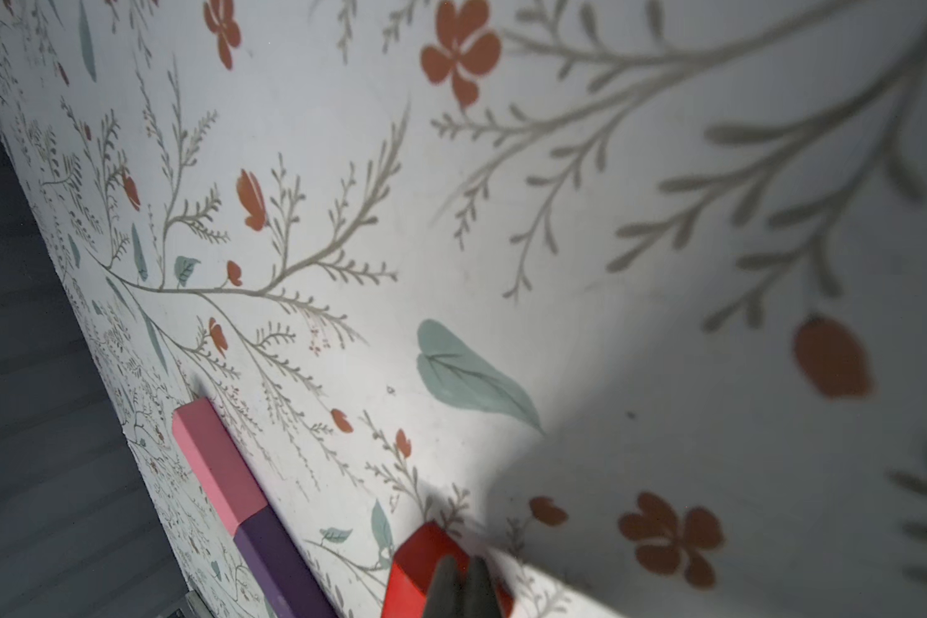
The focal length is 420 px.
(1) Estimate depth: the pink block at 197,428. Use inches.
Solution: Roughly 7.8 in.
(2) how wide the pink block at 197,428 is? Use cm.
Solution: Maybe 2.3 cm.
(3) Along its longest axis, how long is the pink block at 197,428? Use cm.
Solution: Around 5.9 cm, longest side.
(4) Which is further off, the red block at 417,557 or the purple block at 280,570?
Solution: The purple block is further away.
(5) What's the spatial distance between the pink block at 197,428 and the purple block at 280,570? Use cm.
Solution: About 7.3 cm.
